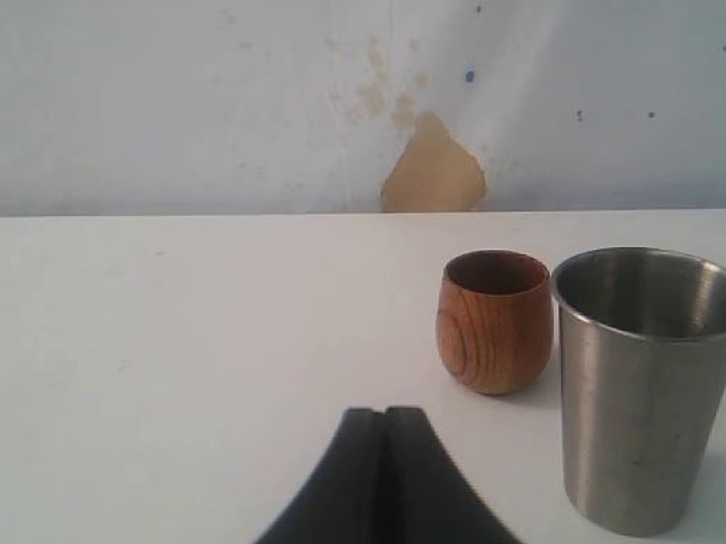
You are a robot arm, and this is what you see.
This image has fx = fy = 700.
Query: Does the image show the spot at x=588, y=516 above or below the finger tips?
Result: Below.
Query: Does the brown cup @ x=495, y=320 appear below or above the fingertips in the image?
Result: Above.
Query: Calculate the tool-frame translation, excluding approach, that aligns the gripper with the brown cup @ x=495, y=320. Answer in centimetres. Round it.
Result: Right 7cm / down 10cm.
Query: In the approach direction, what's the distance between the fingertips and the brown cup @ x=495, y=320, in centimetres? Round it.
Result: 27cm.
